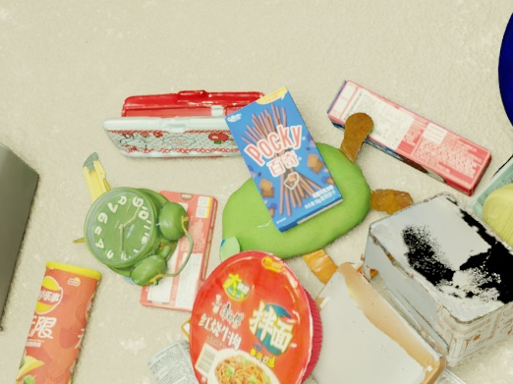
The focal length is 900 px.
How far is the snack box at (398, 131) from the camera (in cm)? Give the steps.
Edges: (335, 97), (482, 175)
Actual span: about 21.0 cm
Span in pixels = sqrt((482 - 335)^2 + (175 - 97)^2) = 166 px
Depth = focal length * actual span / span in pixels = 900 * 21.0 / 166 = 113.9 cm
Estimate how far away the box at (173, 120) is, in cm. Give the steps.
Edges: (103, 128), (262, 94)
Actual span: about 21.0 cm
Span in pixels = sqrt((262 - 103)^2 + (128 - 94)^2) = 163 px
Depth = focal length * actual span / span in pixels = 900 * 21.0 / 163 = 116.0 cm
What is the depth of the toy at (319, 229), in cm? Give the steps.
Edges: (222, 223), (373, 127)
Actual span: about 22.2 cm
Span in pixels = sqrt((373 - 222)^2 + (223 - 127)^2) = 179 px
Depth = focal length * actual span / span in pixels = 900 * 22.2 / 179 = 111.6 cm
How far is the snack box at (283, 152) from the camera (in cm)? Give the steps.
Edges: (252, 101), (311, 216)
Actual span: about 15.3 cm
Span in pixels = sqrt((311 - 252)^2 + (216 - 101)^2) = 129 px
Depth = focal length * actual span / span in pixels = 900 * 15.3 / 129 = 106.7 cm
